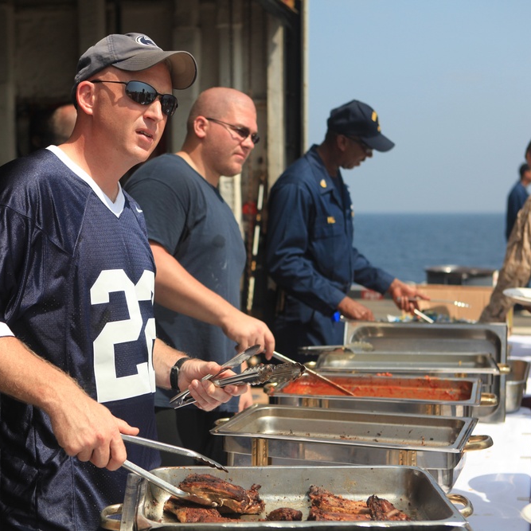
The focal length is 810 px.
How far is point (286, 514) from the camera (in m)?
1.470
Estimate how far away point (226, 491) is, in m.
1.572
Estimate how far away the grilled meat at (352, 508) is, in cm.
154.3
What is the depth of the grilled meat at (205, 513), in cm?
149.0
